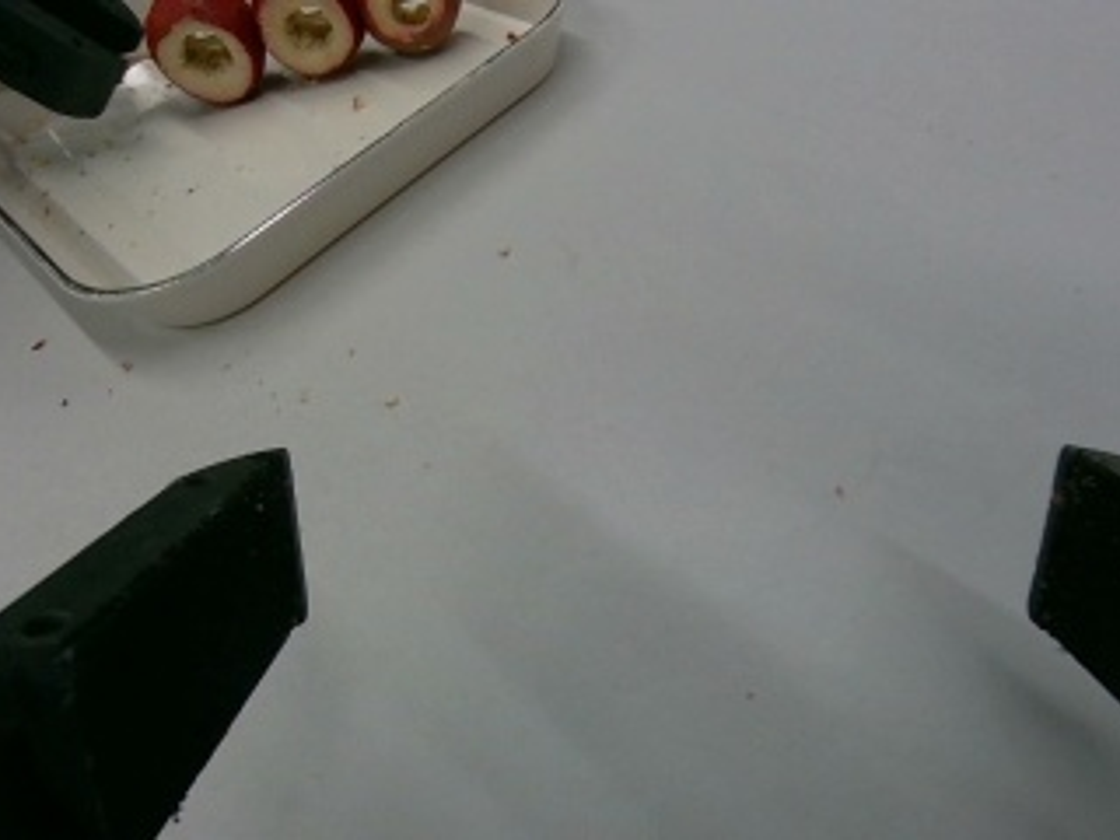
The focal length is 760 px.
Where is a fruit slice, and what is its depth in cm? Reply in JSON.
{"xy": [204, 43], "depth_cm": 21.0}
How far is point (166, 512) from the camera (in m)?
0.07
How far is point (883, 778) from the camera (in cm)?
10.1
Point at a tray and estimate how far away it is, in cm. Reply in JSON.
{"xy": [166, 201], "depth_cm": 20.3}
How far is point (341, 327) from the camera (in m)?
0.17
